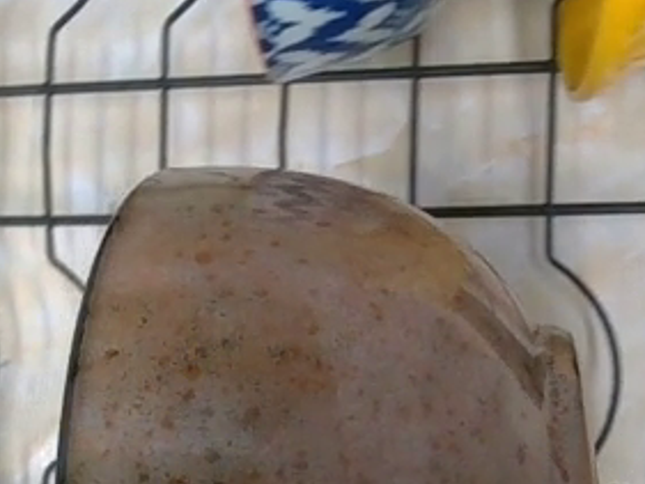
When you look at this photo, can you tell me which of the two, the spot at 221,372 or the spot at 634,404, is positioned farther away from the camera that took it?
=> The spot at 634,404
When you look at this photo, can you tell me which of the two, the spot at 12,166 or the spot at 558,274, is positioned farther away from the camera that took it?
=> The spot at 12,166
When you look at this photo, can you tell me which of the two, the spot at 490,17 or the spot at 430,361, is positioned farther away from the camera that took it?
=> The spot at 490,17
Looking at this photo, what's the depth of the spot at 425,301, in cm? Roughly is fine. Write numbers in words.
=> Twelve centimetres
